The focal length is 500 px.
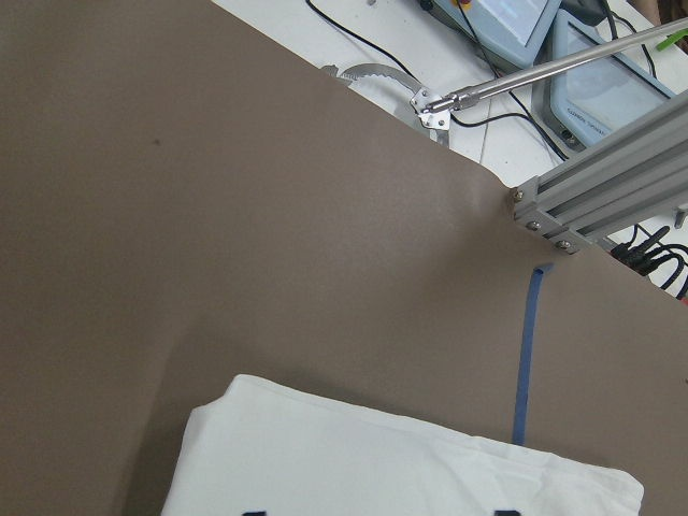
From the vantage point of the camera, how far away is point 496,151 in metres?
0.58

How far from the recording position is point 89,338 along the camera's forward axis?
22.8 centimetres

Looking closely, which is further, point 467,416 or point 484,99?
point 484,99

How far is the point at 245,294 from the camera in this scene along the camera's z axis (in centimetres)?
27.0

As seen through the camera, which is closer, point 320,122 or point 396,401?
point 396,401

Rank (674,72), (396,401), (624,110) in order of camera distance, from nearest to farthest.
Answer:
1. (396,401)
2. (624,110)
3. (674,72)

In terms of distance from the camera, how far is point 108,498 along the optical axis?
0.689ft

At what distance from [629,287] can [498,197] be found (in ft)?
0.51

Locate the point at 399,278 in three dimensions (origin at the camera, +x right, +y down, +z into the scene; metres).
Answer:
(0.035, 0.012, 0.322)

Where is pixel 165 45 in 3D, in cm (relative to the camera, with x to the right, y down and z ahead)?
(-10.7, -12.8, 29.8)

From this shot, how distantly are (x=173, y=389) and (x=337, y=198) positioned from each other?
15.1 cm

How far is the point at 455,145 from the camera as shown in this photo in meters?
0.55

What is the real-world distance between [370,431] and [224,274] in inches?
4.62

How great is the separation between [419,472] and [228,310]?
0.14 metres

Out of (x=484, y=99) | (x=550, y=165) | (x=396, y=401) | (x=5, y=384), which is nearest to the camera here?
(x=5, y=384)

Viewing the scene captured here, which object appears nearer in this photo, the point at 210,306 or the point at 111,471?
the point at 111,471

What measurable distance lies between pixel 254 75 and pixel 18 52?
0.13 m

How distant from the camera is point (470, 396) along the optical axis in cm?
31.7

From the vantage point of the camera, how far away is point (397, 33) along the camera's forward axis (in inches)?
22.34

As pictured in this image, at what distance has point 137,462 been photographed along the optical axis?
8.65 inches

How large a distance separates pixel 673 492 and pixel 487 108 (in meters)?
0.43

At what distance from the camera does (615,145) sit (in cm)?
32.2

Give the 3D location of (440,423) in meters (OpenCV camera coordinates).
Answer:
(0.057, 0.097, 0.300)
